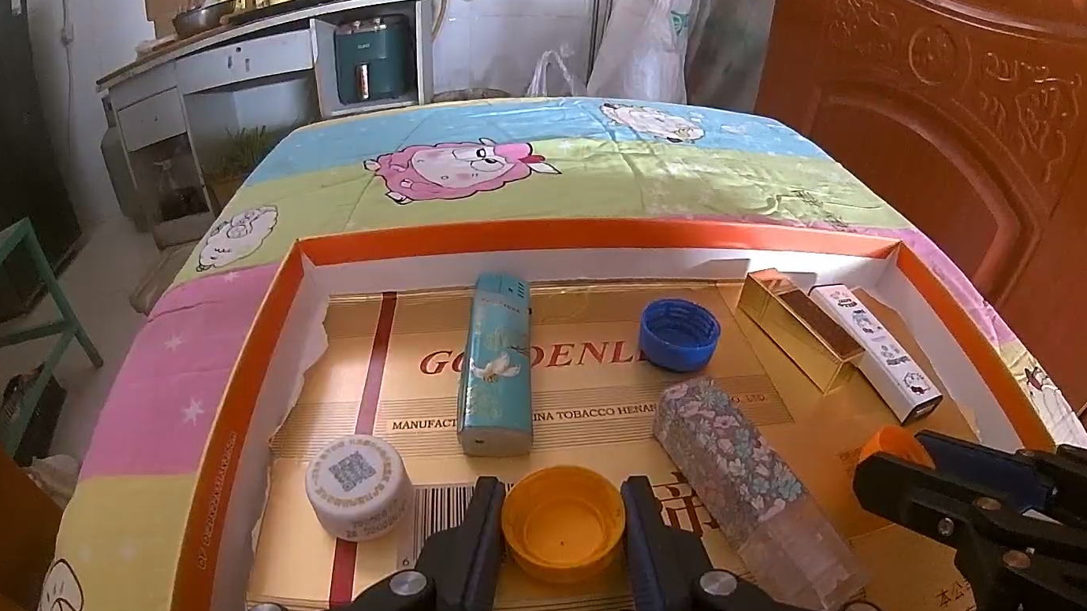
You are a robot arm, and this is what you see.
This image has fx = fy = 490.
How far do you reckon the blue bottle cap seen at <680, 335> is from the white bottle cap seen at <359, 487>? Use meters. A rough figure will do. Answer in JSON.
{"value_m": 0.12}

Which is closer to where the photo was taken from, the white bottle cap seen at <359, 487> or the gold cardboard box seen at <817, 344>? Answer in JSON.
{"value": "white bottle cap"}

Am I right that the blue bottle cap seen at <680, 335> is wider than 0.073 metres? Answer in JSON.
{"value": false}

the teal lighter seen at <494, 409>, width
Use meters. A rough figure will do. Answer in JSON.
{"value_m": 0.02}

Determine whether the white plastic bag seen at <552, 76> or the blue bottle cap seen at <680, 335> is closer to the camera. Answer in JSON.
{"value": "blue bottle cap"}

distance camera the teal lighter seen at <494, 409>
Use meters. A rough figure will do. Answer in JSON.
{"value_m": 0.14}

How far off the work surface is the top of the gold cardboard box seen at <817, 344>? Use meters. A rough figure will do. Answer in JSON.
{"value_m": 0.02}

